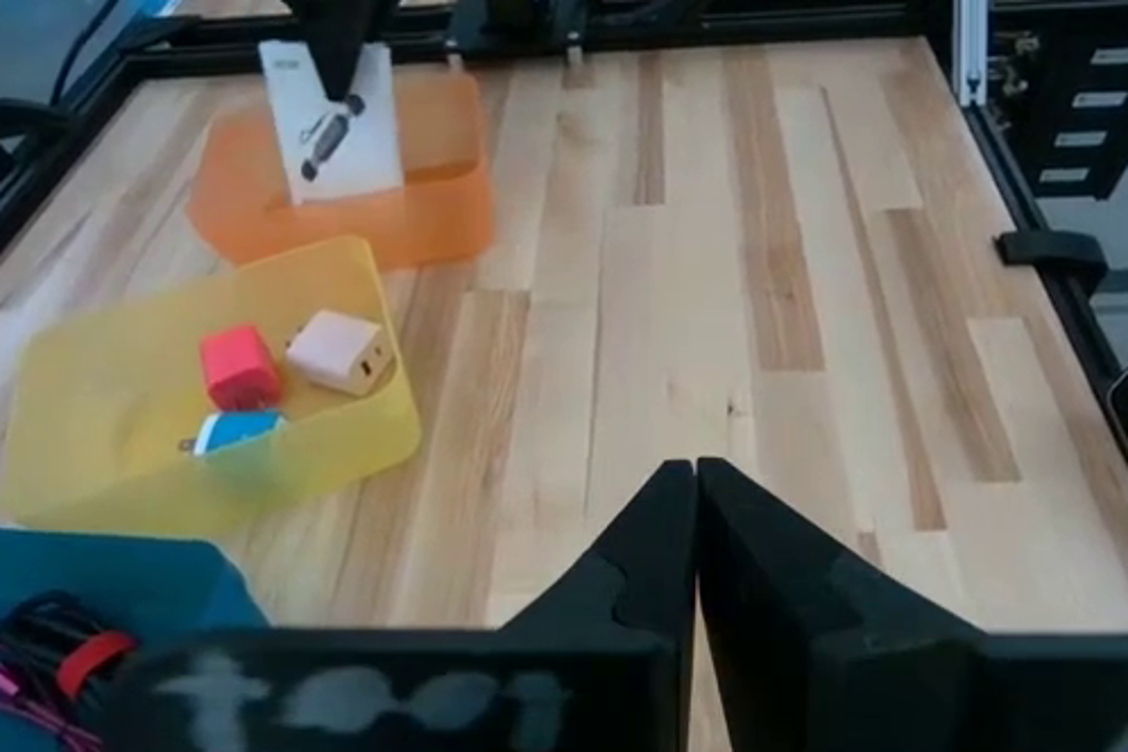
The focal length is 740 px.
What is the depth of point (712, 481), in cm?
9.5
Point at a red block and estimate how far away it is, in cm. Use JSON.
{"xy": [243, 379], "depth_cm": 40.8}
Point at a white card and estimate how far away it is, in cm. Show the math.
Location: (338, 134)
Opposite edges: (276, 124), (392, 105)
Size in pixels = √((392 − 276)² + (124 − 105)²) = 118 px
Actual size ≈ 7.6 cm
Depth = focal length × actual size ÷ size in pixels = 740 × 7.6 ÷ 118 = 47.7 cm
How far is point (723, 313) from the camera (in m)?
0.463
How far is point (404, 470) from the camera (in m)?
0.402
